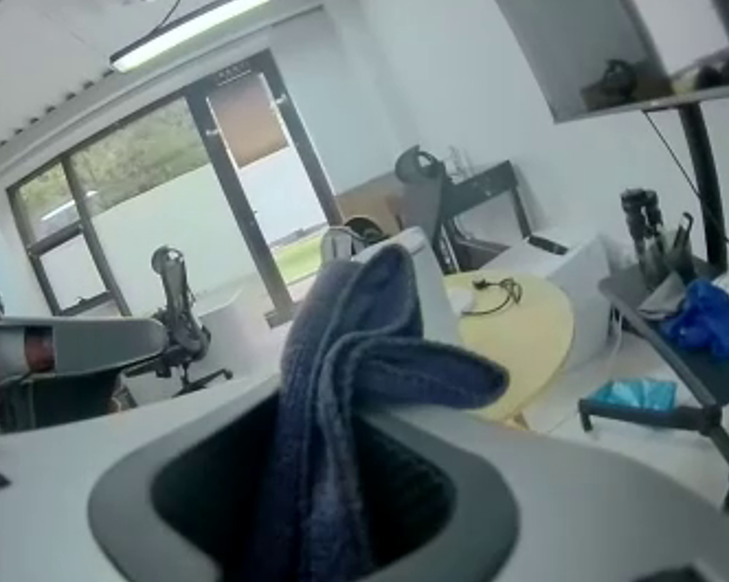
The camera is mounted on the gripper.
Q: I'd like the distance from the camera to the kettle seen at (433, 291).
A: 0.51 m
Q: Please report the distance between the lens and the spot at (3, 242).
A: 2.27 m
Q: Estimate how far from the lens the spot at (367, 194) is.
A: 2.71 m
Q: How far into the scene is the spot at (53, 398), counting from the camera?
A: 0.14 m
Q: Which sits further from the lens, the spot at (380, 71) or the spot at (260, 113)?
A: the spot at (260, 113)
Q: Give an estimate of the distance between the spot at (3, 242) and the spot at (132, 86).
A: 2.30 m
